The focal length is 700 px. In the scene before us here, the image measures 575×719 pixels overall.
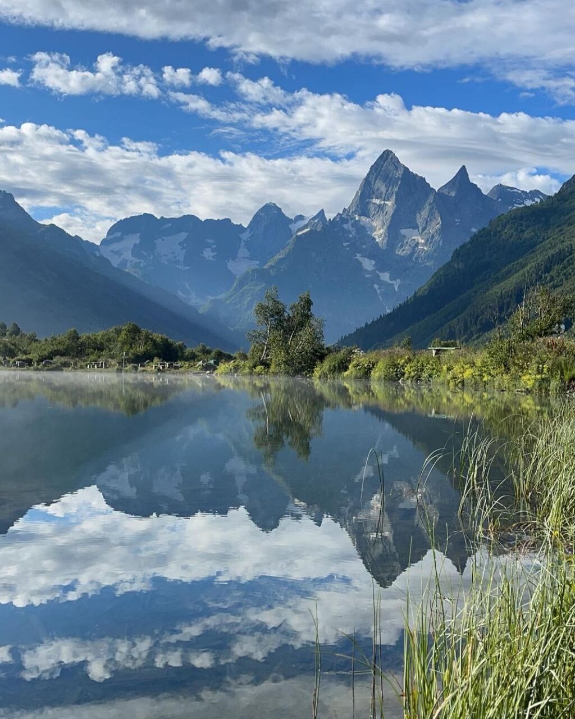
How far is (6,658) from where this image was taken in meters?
6.57

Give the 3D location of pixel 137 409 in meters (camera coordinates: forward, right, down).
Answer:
(33.56, -7.25, 2.42)

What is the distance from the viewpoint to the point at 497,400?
114 feet

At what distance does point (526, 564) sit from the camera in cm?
914

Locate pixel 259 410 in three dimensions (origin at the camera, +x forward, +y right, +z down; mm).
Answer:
(32688, -1306, 2388)

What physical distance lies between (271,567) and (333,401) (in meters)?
28.6

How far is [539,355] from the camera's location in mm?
38875

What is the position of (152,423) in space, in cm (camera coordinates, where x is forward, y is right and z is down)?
(2744, -533, 254)

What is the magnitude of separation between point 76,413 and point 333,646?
26.8 meters

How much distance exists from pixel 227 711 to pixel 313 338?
64572 mm

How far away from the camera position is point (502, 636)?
4.17m

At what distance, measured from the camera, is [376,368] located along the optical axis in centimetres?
6003

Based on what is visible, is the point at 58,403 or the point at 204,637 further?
the point at 58,403

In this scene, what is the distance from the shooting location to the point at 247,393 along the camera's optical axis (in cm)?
4525

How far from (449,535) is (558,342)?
30925 millimetres

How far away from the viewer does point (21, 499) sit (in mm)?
13547

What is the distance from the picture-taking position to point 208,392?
1828 inches

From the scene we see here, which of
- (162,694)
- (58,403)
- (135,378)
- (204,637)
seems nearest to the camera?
(162,694)

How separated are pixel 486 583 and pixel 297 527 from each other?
427 centimetres

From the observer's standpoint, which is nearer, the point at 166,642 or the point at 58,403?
the point at 166,642

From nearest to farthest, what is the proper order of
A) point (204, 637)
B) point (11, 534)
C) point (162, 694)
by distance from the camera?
point (162, 694) < point (204, 637) < point (11, 534)

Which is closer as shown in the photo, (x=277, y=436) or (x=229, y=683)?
(x=229, y=683)

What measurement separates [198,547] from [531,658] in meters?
7.21
